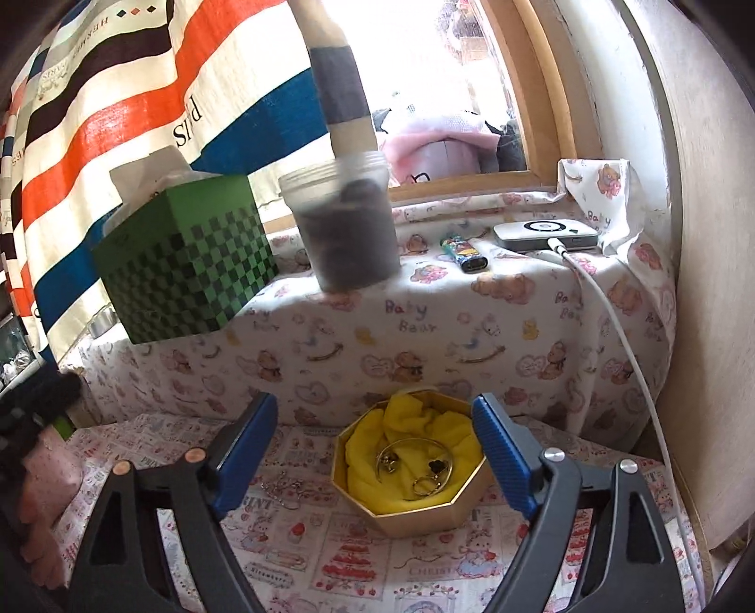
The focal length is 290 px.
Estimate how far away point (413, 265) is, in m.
0.244
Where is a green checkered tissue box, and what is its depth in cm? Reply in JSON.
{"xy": [189, 258], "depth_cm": 19.3}
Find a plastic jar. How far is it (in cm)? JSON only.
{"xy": [339, 205], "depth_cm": 20.0}
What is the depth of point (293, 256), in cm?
32.3
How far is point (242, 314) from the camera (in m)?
0.242
